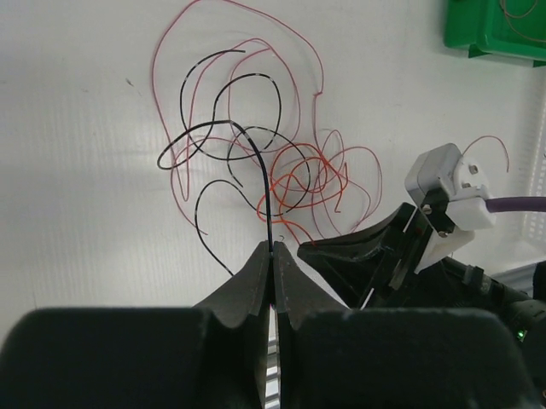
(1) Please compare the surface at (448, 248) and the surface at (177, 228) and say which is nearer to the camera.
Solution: the surface at (448, 248)
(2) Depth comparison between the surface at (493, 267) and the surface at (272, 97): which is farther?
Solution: the surface at (493, 267)
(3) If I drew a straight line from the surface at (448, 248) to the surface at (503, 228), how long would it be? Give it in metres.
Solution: 0.44 m
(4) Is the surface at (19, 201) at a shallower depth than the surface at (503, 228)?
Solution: yep
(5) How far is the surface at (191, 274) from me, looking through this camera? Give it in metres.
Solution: 0.33 m
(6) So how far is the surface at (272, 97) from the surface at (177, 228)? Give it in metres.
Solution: 0.15 m
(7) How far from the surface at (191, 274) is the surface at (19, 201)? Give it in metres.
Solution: 0.15 m
